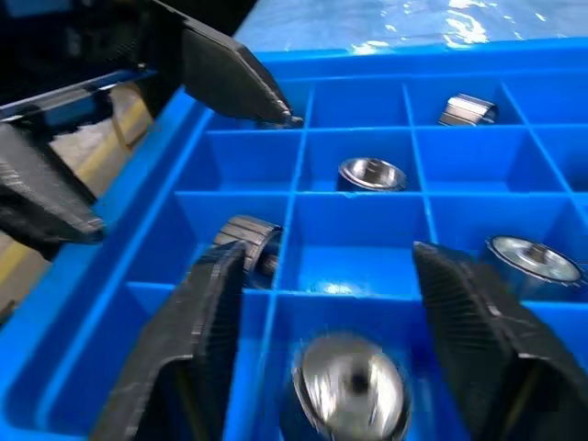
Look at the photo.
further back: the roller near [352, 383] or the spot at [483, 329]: The roller near [352, 383]
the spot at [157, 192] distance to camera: 0.155 meters
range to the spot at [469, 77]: 0.198 meters
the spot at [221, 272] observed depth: 0.080 meters
